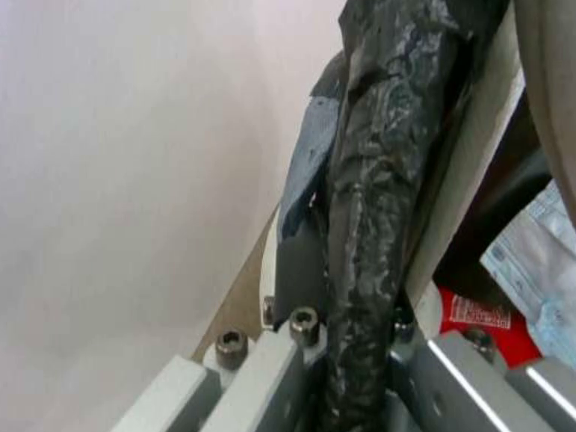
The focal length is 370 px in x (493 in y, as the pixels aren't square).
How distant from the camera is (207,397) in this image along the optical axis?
85 mm

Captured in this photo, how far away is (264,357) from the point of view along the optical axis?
0.087 meters

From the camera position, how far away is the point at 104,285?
0.383 meters

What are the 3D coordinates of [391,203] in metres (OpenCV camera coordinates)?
(0.025, -0.002, 0.089)

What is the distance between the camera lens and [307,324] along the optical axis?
0.332 feet

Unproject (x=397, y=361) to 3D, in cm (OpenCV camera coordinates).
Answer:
(2.9, 2.9, 9.5)

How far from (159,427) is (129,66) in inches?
13.14

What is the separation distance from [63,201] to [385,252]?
0.337 m

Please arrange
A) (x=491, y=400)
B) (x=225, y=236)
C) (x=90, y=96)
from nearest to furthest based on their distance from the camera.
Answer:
(x=491, y=400) < (x=90, y=96) < (x=225, y=236)

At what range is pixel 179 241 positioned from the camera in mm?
440

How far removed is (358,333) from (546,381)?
4.0 centimetres

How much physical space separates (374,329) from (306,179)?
0.052 m

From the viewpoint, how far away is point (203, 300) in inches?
19.67

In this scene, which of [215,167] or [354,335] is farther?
[215,167]

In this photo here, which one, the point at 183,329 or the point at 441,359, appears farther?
the point at 183,329

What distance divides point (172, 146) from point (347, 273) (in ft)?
1.134

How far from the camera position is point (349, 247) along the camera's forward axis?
0.091 metres

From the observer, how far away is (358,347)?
0.298 feet

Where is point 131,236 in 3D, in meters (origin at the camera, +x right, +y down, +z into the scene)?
(-0.166, 0.017, 0.391)

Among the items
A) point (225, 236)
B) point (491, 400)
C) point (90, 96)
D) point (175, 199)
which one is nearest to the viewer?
point (491, 400)

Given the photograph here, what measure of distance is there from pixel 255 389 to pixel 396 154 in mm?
52

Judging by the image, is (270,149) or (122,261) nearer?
(122,261)

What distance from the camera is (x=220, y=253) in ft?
1.637
